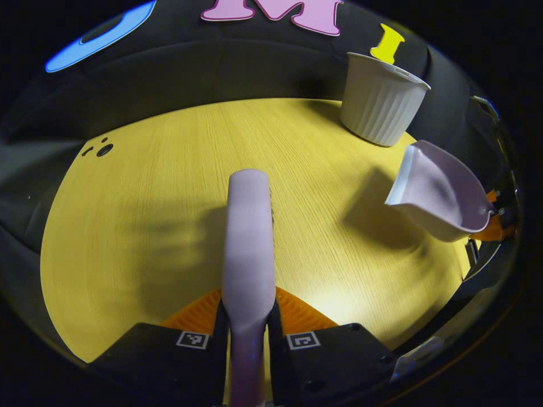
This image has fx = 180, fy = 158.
Q1. Depth reading at the spot at pixel 165,110? (Unit: centimeters) No need to be exact. Say it as you would aloud.
A1. thirty-six centimetres

Q2. Give me the direct distance from the spot at pixel 143,302 to the spot at pixel 141,284. (Unit: centimeters) No need to be exact. Say it as you would aloud.
A2. three centimetres

Q3. How far away does the spot at pixel 163,229 sit from the point where this was shot? (Unit: centimeters) No need to be exact. Say it as you would aloud.
A3. twenty centimetres

Q4. Is the spot at pixel 175,290 farther from the camera than the spot at pixel 163,235? Return a boolean.
A4. false

Q5. Could you check if the spot at pixel 288,222 is closer to the camera than 50 centimetres? Return a boolean.
A5. true

